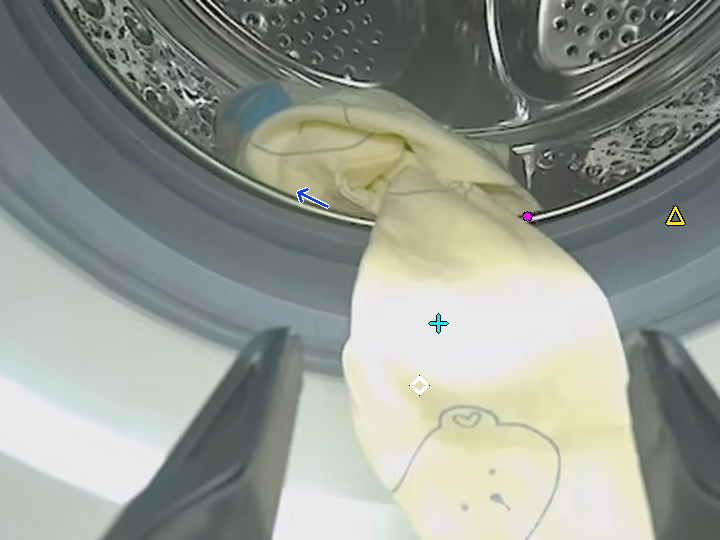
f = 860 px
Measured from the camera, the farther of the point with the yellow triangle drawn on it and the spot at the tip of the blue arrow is the spot at the tip of the blue arrow.
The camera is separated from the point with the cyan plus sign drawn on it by 28.6 cm.
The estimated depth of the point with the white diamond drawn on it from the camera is 29.0 cm.
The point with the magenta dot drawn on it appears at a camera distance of 33.7 cm.
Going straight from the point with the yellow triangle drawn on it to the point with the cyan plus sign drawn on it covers 9.0 cm.
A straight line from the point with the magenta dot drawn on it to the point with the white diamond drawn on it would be 9.0 cm long.
